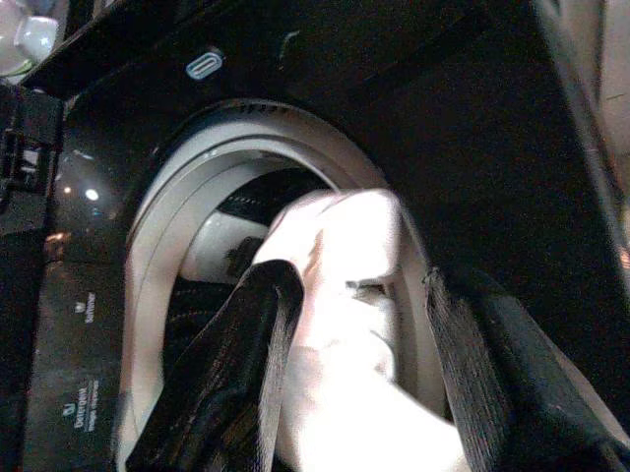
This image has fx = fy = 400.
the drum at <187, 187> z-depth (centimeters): 48.1
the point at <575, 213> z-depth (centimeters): 17.6
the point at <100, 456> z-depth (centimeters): 41.1
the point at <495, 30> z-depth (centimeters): 20.3
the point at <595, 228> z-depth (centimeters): 17.0
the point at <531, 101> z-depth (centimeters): 19.1
